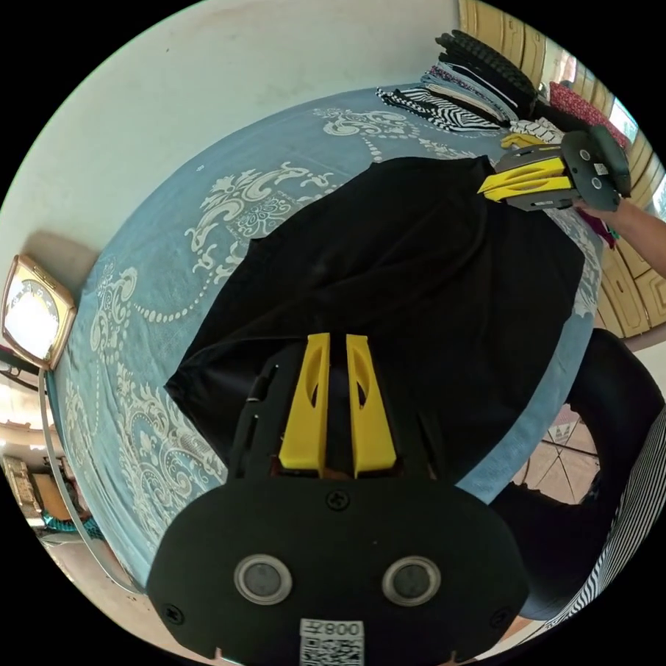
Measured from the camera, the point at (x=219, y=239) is 28 centimetres away.
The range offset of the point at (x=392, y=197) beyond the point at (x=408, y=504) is 20 centimetres.
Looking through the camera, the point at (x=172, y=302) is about 27 centimetres away.
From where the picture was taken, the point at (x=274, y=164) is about 32 centimetres away.
